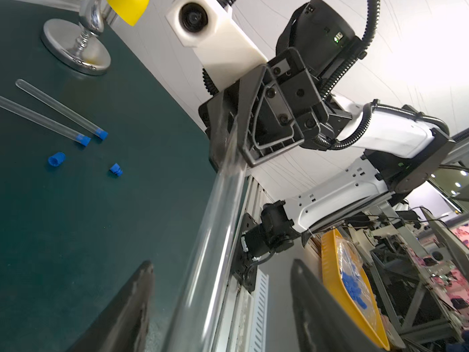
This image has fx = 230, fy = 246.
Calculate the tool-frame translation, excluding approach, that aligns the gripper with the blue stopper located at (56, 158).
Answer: Left: 25.4 cm, then down: 8.5 cm
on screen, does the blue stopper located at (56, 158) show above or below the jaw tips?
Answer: Above
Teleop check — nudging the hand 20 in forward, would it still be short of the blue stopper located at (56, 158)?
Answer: No
